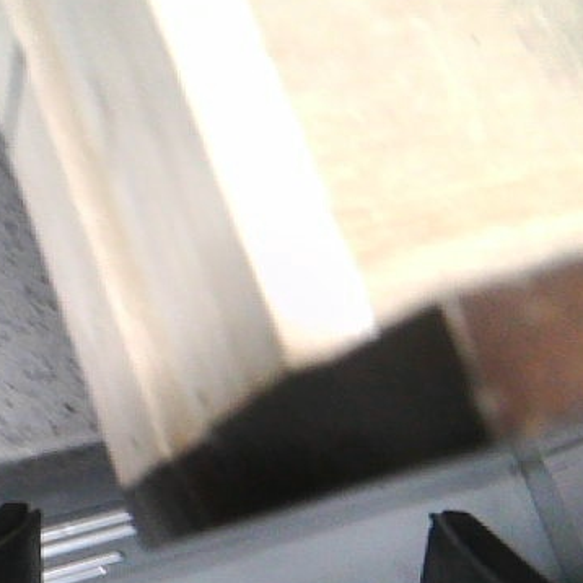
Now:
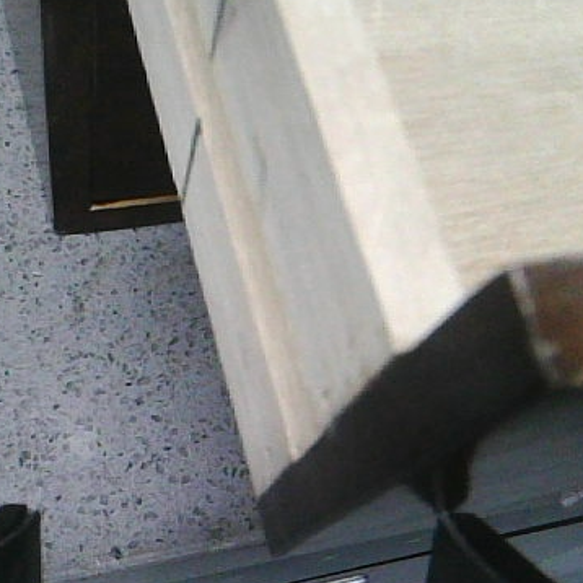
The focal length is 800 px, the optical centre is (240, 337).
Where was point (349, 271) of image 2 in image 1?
moved
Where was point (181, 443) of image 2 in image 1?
out of view
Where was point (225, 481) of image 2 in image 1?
[28, 385]
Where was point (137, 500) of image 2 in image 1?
out of view
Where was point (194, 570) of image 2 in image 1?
out of view
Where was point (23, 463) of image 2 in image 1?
out of view
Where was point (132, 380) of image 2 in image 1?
out of view
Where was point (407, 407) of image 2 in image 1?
moved
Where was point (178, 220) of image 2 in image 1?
out of view
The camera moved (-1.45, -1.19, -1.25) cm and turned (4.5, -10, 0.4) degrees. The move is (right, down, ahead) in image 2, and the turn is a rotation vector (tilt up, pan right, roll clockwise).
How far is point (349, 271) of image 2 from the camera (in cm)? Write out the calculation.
Match in image 1: it moved, so can't triangulate
Depth by eye ≈ 8.2 cm
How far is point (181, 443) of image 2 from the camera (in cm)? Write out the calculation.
Match in image 1: out of view, so can't triangulate
Depth by eye ≈ 24.5 cm
